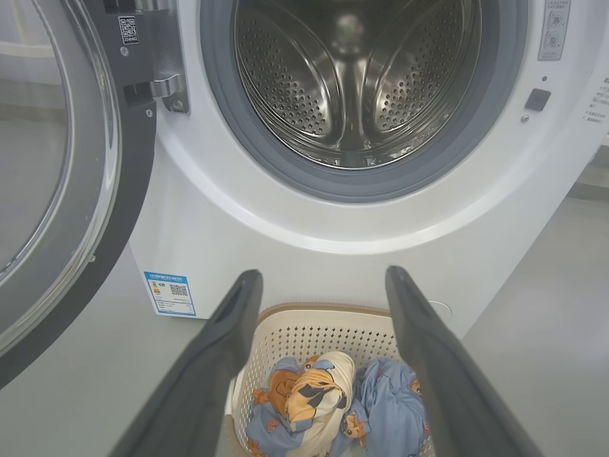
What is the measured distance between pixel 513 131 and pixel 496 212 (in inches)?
4.21

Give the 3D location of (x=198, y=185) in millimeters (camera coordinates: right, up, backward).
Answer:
(-129, 52, -397)

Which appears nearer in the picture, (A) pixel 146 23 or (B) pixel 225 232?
(A) pixel 146 23

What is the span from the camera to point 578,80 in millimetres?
291

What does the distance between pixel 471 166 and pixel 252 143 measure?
10.54 inches

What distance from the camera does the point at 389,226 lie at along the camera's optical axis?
1.441 feet

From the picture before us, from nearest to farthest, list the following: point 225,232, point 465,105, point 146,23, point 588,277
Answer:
point 146,23, point 465,105, point 225,232, point 588,277

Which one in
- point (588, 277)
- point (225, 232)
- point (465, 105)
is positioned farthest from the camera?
point (588, 277)

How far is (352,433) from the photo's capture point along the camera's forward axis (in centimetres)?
41.0

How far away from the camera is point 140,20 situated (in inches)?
10.46

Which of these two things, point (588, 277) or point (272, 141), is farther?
point (588, 277)

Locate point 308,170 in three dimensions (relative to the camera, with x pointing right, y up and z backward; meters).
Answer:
(0.006, 0.073, -0.400)

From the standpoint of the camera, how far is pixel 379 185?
1.308 ft

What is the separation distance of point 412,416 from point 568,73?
45.1cm

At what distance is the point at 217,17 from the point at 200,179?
0.588 feet

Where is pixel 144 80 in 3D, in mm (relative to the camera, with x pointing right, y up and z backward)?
(-143, 133, -288)

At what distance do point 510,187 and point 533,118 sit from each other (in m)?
0.085

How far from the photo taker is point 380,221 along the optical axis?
1.430ft

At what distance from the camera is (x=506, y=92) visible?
1.025ft

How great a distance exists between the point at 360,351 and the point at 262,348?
0.532ft

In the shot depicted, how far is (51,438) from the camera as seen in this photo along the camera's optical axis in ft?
1.459

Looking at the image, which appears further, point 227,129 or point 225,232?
point 225,232

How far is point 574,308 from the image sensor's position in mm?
690
